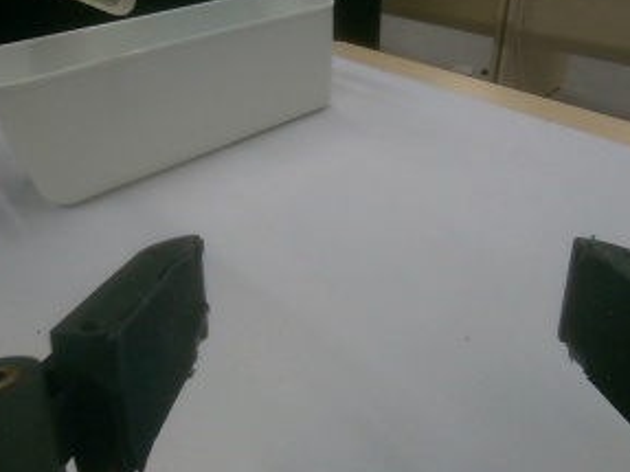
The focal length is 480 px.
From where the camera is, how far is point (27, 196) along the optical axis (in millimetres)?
357

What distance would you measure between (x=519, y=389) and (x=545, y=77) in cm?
195.0

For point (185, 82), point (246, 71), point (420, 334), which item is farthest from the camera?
point (246, 71)

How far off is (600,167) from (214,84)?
11.56 inches

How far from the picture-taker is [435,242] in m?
0.287

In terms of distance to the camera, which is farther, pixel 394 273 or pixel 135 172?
pixel 135 172

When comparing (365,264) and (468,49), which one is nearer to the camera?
(365,264)

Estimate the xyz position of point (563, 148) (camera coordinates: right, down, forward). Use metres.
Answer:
(0.197, -0.070, 0.366)

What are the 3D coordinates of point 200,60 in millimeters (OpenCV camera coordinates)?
(-81, -126, 345)

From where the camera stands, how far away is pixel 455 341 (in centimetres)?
22.9

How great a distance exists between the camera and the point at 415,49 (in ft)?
7.007

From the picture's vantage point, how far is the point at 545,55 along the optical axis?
171.2 centimetres

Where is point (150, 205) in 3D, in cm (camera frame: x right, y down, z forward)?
(-11.4, -2.1, 33.7)

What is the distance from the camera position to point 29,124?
301mm

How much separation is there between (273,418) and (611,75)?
2.270 meters

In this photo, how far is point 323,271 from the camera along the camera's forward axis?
0.274 meters

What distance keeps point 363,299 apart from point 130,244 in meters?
0.153

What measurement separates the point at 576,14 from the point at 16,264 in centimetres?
167.8

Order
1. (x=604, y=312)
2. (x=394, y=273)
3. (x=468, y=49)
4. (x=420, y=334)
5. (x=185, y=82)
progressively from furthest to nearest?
(x=468, y=49) > (x=185, y=82) > (x=394, y=273) > (x=420, y=334) > (x=604, y=312)

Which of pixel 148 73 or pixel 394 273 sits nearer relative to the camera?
pixel 394 273

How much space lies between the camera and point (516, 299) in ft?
0.808

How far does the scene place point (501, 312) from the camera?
24.0 centimetres

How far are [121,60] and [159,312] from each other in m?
0.287
